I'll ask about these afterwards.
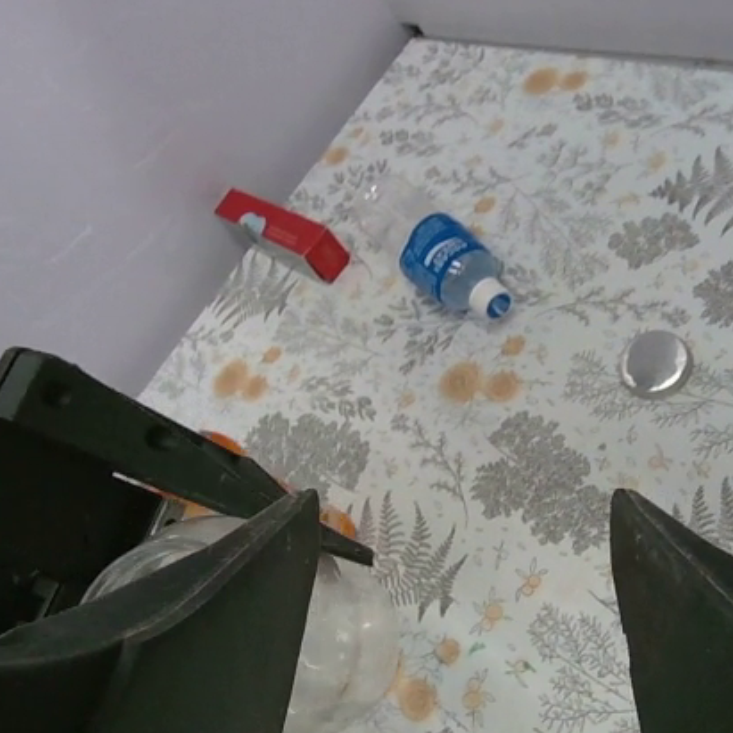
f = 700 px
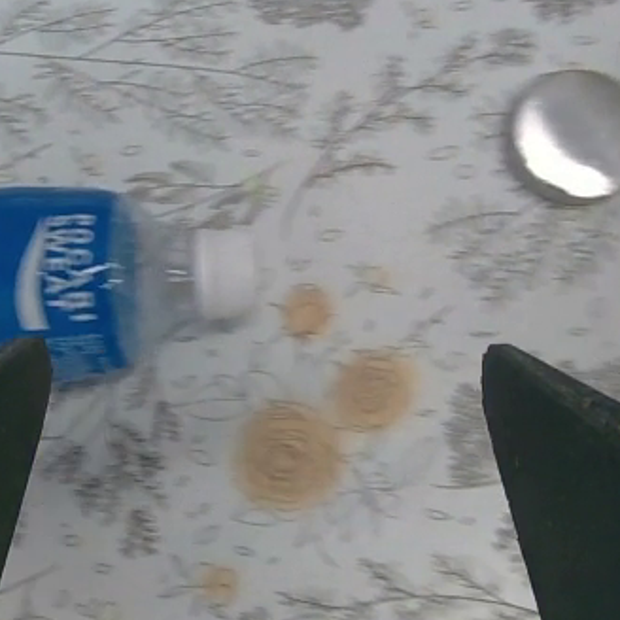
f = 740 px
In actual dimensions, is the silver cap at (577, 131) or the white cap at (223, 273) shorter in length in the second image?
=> white cap
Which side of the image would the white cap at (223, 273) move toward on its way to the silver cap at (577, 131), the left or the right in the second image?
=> right
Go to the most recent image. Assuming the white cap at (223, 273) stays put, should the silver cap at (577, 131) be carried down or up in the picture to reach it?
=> down
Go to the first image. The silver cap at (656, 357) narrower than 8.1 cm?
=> Yes
